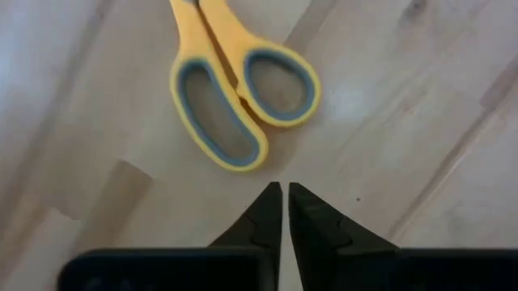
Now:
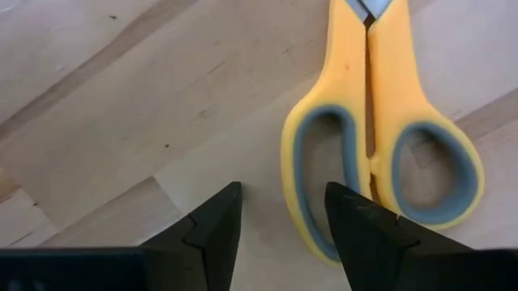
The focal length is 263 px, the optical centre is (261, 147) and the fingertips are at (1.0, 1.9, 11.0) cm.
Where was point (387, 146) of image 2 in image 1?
[239, 75]
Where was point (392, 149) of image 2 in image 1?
[243, 75]
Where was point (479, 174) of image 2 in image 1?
[310, 72]
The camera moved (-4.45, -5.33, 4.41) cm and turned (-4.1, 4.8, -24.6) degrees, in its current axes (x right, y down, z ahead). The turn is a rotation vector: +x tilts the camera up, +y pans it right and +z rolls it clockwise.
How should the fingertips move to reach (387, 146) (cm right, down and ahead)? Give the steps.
In image 1: (239, 75)
Lens distortion: small
Corrected for the turn = (239, 75) rotated by (4.1, -4.8, 24.6) degrees = (254, 47)
Disparity in x = 254 − 387 = -133 px
Pixels from centre = 254 − 261 = -7 px
Depth = (focal length × move right − pixels from centre × move ahead) / disparity = (263 × (-4.45) − (-7) × 4.41) / (-133) = (-1170.35 − (-30.87)) / (-133) = -1139.48 / (-133) = 8.6 cm
Right of the camera = (x − centre x) × depth / focal length = (387 − 261) × 8.6 / 263 = 4.1 cm
Down from the camera = (y − centre y) × depth / focal length = (146 − 147) × 8.6 / 263 = 0.0 cm
Offset = (right, down, depth) − fingertips = (4.1, 0.0, 8.6) − (1.0, 1.9, 11.0) = (3.1, -1.9, -2.4) cm
Between the fingers? no
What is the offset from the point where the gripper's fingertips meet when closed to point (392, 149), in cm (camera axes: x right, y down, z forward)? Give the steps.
In image 1: (243, 75)
Lens distortion: small
Corrected for the turn = (243, 75) rotated by (4.1, -4.8, 24.6) degrees = (257, 49)
Disparity in x = 257 − 392 = -135 px
Pixels from centre = 257 − 261 = -4 px
Depth = (focal length × move right − pixels from centre × move ahead) / disparity = (263 × (-4.45) − (-4) × 4.41) / (-135) = (-1170.35 − (-17.64)) / (-135) = -1152.71 / (-135) = 8.5 cm
Right of the camera = (x − centre x) × depth / focal length = (392 − 261) × 8.5 / 263 = 4.2 cm
Down from the camera = (y − centre y) × depth / focal length = (149 − 147) × 8.5 / 263 = 0.1 cm
Offset = (right, down, depth) − fingertips = (4.2, 0.1, 8.5) − (1.0, 1.9, 11.0) = (3.2, -1.8, -2.5) cm
Between the fingers? no
